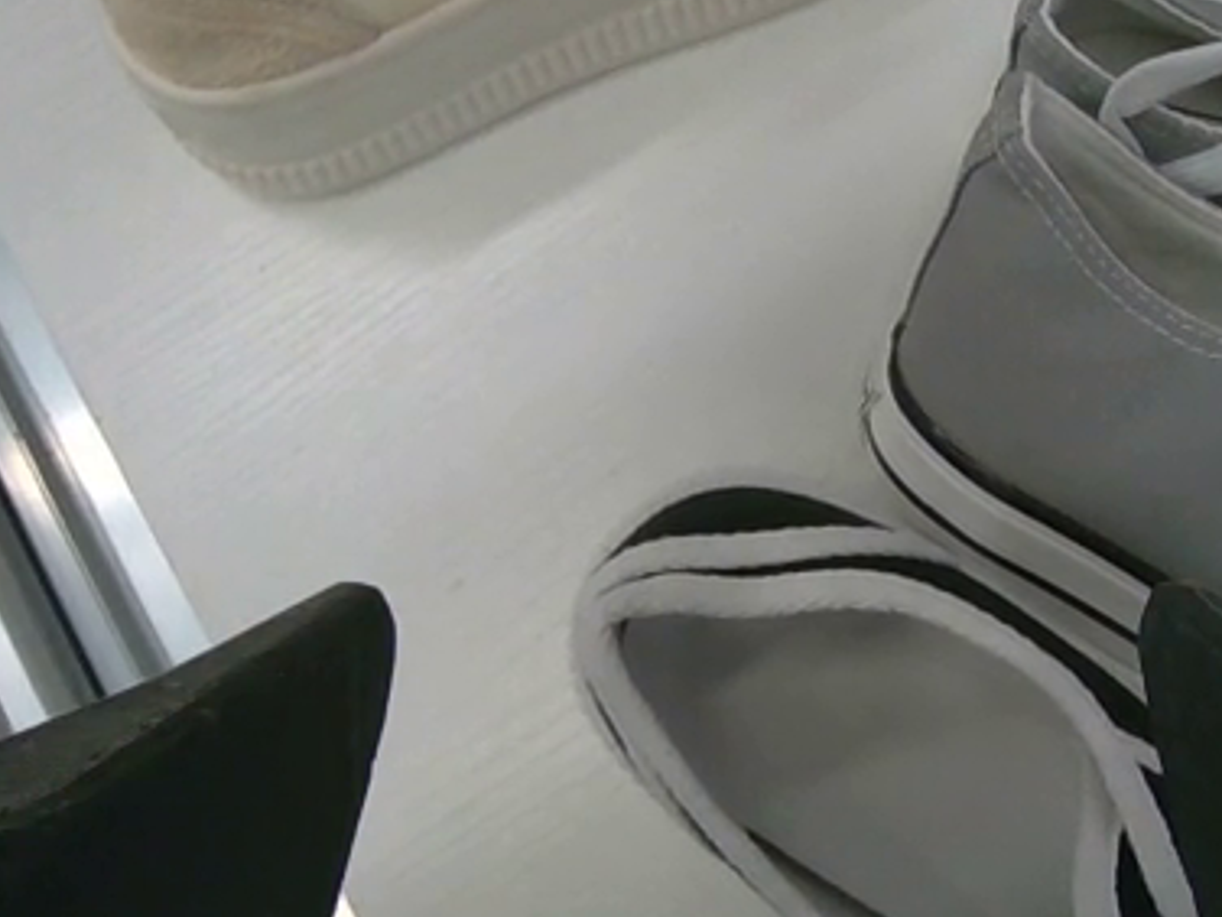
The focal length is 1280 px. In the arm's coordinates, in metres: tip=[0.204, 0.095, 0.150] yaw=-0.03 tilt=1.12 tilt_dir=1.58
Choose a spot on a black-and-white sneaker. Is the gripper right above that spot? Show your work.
Black-and-white sneaker: at (898, 752)
Going straight down, the gripper lands at: (812, 696)
Error right in the image ≈ 0.018 m
Error up in the image ≈ -0.012 m
Image right, in the arm's axes = (cos(yaw), sin(yaw)) = (cos(-0.03), sin(-0.03)) = (1.000, -0.030)
Image up, in the arm's axes = (-sin(yaw), cos(yaw)) = (0.030, 1.000)
Move = error right × image right + error up × image up = 0.018 × (1.000, -0.030) + (-0.012) × (0.030, 1.000) = (0.018, -0.013) m
New position = tip + move = (0.204, 0.095) + (0.018, -0.013) = (0.222, 0.082) m
Distance to move = √(0.018² + (-0.013)²) = 0.022 m
Lined up (within 0.02 m)? 0.022 ≥ 0.02, so no
